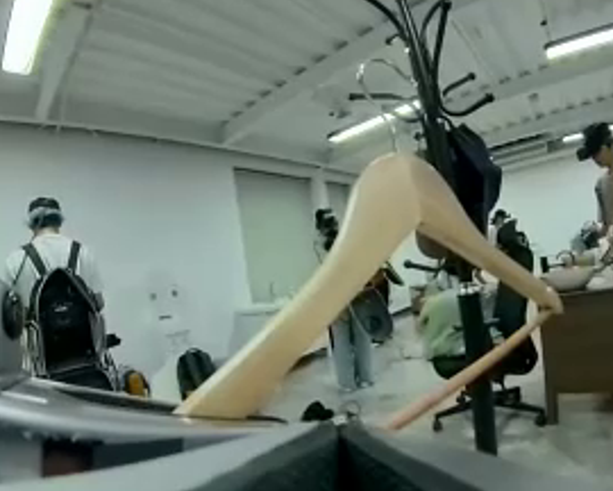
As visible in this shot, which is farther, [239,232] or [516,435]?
[239,232]

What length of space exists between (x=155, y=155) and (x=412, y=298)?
431.7 centimetres

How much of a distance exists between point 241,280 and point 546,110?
16.189ft

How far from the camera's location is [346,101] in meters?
3.721

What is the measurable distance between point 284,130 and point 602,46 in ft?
12.716

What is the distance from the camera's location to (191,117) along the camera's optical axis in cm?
362.6

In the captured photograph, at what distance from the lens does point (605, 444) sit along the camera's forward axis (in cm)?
118.8

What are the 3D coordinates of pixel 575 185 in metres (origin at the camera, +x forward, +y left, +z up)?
(4.271, -4.041, 0.950)

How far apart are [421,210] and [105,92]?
3.533 m

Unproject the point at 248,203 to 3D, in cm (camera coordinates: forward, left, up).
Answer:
(436.8, 74.2, 53.7)

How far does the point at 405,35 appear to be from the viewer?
0.740 m

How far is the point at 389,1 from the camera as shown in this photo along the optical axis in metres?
2.256

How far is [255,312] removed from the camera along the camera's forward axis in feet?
12.237

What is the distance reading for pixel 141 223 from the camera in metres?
3.302

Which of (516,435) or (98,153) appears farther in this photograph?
(98,153)

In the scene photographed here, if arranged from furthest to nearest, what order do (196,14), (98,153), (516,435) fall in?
1. (98,153)
2. (196,14)
3. (516,435)

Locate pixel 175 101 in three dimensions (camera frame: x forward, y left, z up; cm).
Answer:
(325.8, 132.7, 144.8)

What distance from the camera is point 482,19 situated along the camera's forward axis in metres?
2.415

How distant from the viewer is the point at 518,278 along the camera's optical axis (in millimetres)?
259

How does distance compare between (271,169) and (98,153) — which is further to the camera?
(271,169)

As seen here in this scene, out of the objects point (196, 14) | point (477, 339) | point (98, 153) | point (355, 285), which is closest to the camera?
point (355, 285)

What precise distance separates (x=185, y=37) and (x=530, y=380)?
3658 millimetres

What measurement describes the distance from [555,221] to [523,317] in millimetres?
3954
